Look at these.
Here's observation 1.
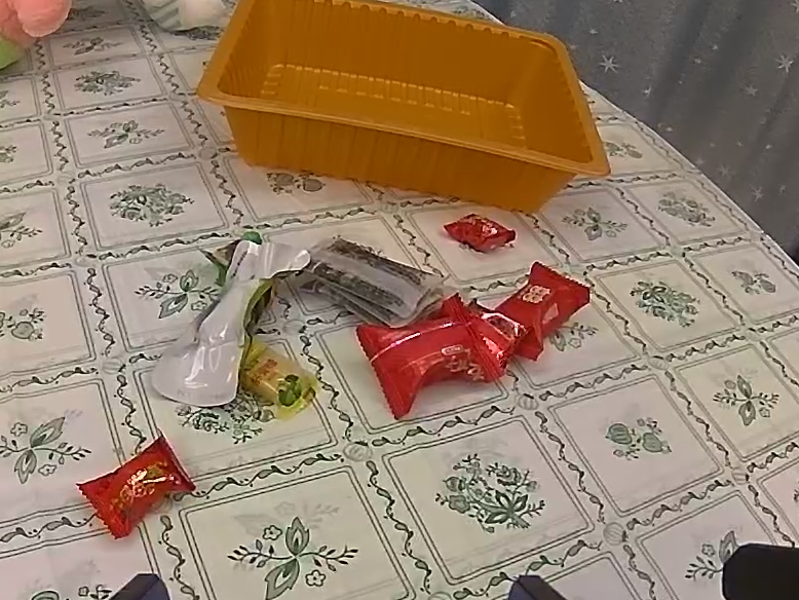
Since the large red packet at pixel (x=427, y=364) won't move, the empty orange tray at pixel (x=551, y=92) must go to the left in the image to meet it.
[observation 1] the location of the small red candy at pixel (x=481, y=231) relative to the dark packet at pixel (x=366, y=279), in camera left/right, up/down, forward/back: 8 cm right, 4 cm up and 6 cm forward
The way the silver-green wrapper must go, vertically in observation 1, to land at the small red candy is up.
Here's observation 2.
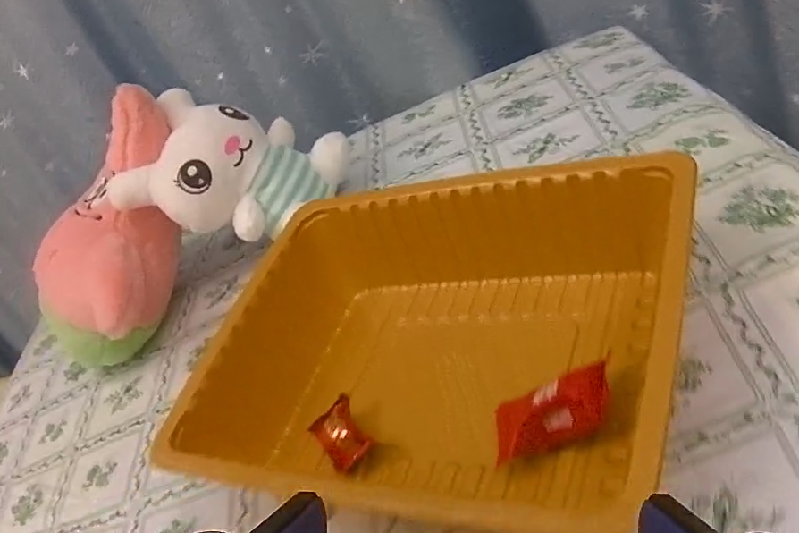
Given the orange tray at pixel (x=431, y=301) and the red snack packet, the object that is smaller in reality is the red snack packet.
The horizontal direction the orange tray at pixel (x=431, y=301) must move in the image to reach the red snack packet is right.
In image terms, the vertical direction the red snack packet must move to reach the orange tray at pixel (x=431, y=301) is up.
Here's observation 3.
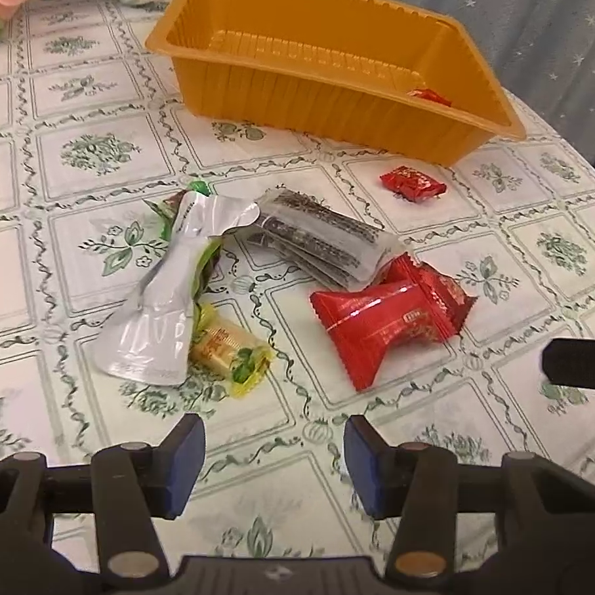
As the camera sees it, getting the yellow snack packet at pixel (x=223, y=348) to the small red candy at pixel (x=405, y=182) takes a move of 11 cm right, 11 cm up and 10 cm forward.
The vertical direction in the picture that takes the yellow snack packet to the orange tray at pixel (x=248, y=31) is up.
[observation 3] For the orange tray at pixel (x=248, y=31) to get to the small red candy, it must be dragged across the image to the right.
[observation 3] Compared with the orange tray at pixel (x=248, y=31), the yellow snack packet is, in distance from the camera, closer.
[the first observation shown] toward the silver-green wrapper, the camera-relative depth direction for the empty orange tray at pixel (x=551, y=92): closer
